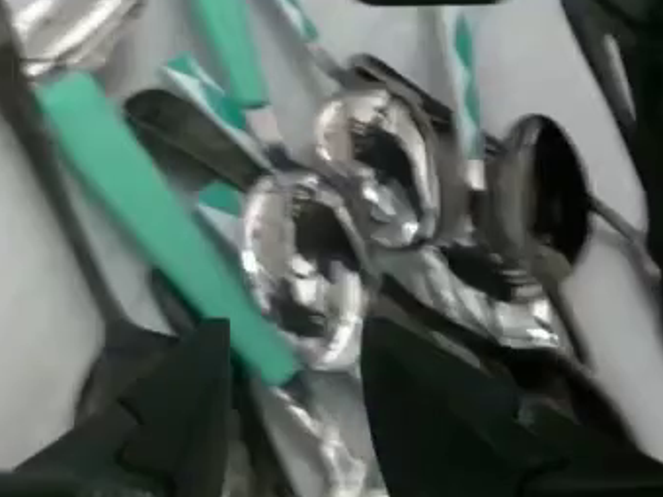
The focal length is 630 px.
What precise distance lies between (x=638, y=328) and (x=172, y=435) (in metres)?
0.194

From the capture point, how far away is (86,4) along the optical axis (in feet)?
0.632

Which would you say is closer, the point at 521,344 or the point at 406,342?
the point at 406,342

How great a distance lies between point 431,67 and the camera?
24.1 cm

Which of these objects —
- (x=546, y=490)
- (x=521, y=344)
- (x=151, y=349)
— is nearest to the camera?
(x=546, y=490)

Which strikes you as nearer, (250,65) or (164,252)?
(164,252)

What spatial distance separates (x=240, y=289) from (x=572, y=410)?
0.095m

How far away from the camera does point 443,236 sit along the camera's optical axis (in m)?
0.203

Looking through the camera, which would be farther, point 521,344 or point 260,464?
point 521,344

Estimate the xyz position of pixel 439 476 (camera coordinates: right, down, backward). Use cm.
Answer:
(1.3, 2.7, -7.8)

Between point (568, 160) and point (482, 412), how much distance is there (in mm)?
165

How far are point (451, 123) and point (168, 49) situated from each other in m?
0.102

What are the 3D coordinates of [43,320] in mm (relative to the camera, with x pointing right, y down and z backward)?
(-78, 20, -162)

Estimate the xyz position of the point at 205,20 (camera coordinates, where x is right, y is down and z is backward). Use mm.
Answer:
(-43, -79, -211)

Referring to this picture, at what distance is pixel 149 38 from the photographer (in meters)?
0.216

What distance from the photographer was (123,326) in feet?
0.515

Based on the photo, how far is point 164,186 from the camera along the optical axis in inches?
7.03

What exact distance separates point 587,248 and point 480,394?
0.152 meters

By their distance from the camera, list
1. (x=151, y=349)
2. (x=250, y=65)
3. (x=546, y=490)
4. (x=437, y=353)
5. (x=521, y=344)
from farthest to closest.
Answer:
1. (x=250, y=65)
2. (x=521, y=344)
3. (x=151, y=349)
4. (x=437, y=353)
5. (x=546, y=490)

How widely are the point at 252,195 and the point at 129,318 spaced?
51 millimetres

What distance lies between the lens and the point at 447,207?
0.689 ft

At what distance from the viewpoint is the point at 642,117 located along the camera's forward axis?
0.160 m

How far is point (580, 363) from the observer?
0.622ft
